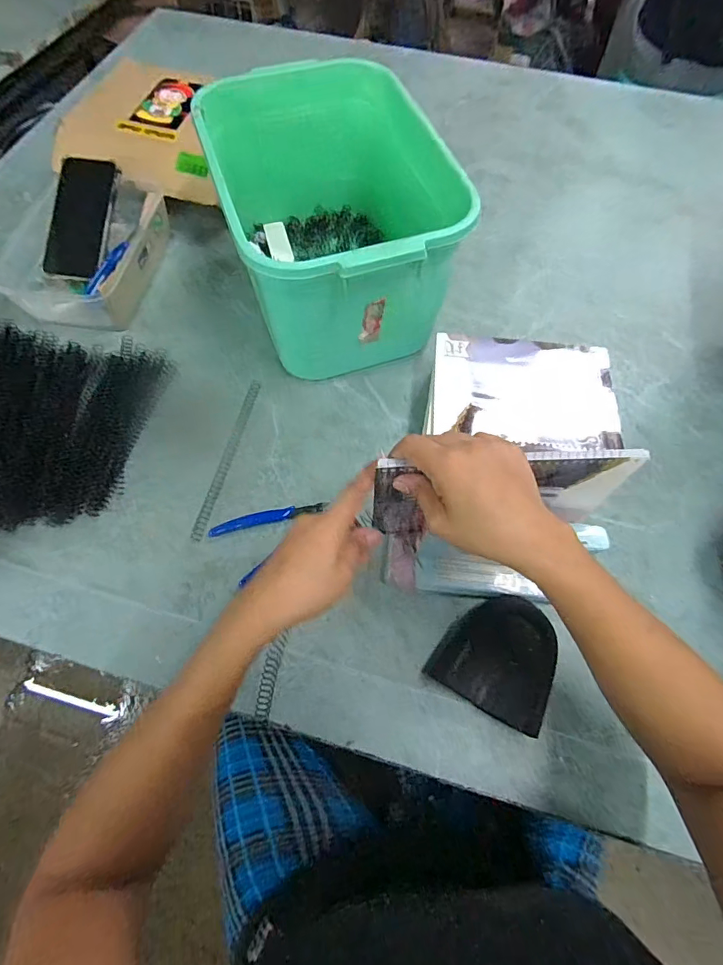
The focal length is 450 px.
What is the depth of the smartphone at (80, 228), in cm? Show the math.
Edges: (92, 159), (68, 280)
Physical span across the view ≈ 16.3 cm
Span in pixels = √((92 - 68)² + (280 - 159)²) = 123 px
Distance from the camera = focal length × physical span / span in pixels = 450 × 16.3 / 123 = 59.6 cm
